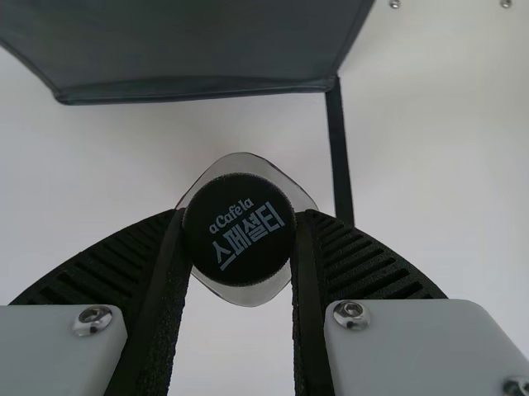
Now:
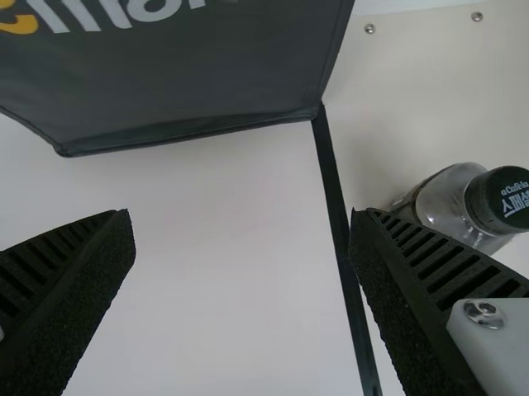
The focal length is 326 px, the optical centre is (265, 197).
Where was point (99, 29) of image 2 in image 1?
out of view
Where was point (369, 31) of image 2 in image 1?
[393, 6]
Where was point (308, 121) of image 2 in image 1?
[322, 93]
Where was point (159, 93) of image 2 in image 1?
[171, 41]
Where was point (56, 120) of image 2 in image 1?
[56, 60]
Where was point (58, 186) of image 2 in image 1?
[52, 135]
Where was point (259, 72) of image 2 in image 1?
[281, 29]
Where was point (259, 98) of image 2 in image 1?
[275, 61]
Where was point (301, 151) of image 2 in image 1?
[311, 124]
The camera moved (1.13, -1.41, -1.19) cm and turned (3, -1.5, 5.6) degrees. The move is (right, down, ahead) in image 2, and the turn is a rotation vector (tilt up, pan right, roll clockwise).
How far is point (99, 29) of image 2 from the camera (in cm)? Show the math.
Match in image 1: out of view, so can't triangulate
Depth by eye ~ 18.4 cm
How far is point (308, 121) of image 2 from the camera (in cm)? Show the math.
Match in image 1: (322, 93)
Lens distortion: small
Corrected for the turn = (322, 93) rotated by (-3, 1.5, -5.6) degrees = (320, 106)
Disparity in y = 106 - 121 = -15 px
Pixels from centre = 106 - 197 = -91 px
Depth = (focal length * move down - pixels from centre * move ahead) / disparity = (326 * (-1.41) - (-91) * (-1.19)) / (-15) = (-459.66 - 108.29) / (-15) = -567.95 / (-15) = 37.9 cm
